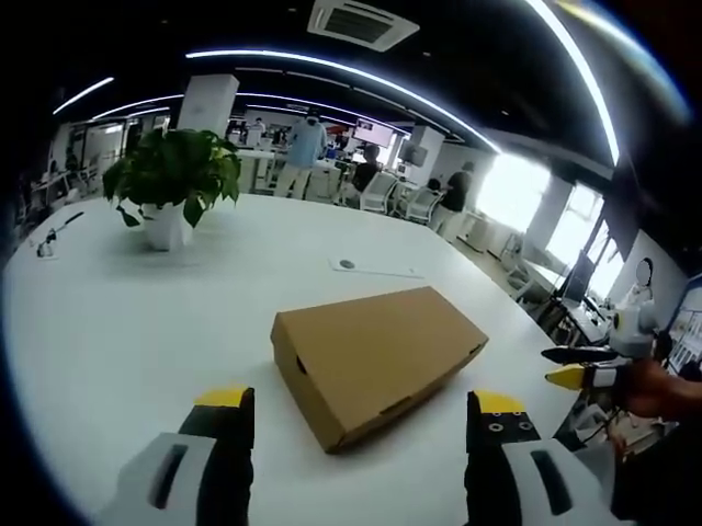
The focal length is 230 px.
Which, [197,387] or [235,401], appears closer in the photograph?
[235,401]

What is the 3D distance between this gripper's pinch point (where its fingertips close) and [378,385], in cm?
11.0

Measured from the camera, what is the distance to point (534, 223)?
3251 mm

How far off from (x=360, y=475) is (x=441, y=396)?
0.625 ft

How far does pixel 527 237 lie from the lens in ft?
11.176

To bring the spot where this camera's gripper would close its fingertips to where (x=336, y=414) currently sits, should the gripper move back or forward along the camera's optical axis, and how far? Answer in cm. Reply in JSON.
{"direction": "forward", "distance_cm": 5.4}

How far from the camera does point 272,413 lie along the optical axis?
0.235 meters

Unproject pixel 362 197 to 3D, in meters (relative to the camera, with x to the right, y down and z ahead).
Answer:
(0.019, -0.985, 2.549)

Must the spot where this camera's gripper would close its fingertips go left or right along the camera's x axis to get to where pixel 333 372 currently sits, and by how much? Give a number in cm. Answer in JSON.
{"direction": "left", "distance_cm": 2.4}

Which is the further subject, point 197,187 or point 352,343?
point 197,187

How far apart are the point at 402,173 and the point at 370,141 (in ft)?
2.742

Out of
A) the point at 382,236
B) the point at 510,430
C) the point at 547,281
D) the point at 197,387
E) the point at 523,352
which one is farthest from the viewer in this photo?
the point at 547,281

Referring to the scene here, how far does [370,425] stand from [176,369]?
25.9 centimetres

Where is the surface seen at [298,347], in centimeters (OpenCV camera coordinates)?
(-6.4, 6.7, 22.6)

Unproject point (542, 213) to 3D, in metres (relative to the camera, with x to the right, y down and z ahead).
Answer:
(3.281, -1.268, 3.094)

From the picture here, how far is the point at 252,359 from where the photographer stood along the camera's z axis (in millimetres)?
288

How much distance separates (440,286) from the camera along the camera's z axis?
2.185 ft

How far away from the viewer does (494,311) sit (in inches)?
25.35

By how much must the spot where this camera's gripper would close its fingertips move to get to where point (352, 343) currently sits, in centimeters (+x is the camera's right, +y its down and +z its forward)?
(-0.7, 1.8, 13.2)

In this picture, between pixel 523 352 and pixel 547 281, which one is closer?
pixel 523 352

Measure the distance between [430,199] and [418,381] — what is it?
303.4 cm

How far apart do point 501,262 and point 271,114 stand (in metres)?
6.163

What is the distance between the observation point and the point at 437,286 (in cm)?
66.0

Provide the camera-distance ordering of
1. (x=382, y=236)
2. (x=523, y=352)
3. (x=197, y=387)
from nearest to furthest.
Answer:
(x=197, y=387) < (x=523, y=352) < (x=382, y=236)

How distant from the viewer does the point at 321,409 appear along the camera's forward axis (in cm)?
19.4

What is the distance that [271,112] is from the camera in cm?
421.7

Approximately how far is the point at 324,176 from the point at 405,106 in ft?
9.607
